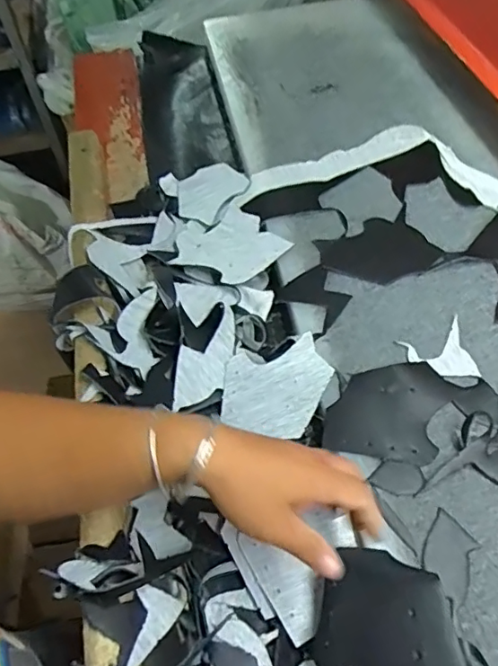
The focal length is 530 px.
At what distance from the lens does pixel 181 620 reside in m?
0.41

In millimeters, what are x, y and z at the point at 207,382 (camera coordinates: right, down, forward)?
(-42, 50, 532)

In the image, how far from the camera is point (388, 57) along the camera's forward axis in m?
0.86

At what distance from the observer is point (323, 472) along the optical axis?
37.1 cm

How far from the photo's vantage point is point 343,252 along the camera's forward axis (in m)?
0.62

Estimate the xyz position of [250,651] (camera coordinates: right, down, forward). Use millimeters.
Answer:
(1, 238, 393)

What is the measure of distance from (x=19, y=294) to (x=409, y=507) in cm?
154.4

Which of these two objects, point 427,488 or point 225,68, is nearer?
point 427,488

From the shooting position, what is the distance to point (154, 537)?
0.43 metres

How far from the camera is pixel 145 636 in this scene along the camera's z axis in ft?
1.27

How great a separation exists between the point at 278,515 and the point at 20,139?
1.68 metres

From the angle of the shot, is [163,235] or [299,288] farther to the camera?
[163,235]

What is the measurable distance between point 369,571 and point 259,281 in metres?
0.34

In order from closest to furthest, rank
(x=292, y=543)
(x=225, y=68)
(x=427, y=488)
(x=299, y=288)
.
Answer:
1. (x=292, y=543)
2. (x=427, y=488)
3. (x=299, y=288)
4. (x=225, y=68)

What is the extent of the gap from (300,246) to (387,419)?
0.781 feet

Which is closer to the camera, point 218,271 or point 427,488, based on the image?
point 427,488

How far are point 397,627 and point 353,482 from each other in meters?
0.11

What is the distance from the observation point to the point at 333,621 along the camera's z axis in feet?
1.27

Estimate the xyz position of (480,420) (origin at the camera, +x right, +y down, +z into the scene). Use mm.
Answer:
(204, 77, 464)

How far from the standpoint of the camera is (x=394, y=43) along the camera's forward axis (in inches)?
34.23

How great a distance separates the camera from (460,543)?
0.43 meters

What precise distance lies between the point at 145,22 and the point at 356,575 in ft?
3.64

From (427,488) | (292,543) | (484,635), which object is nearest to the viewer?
(292,543)
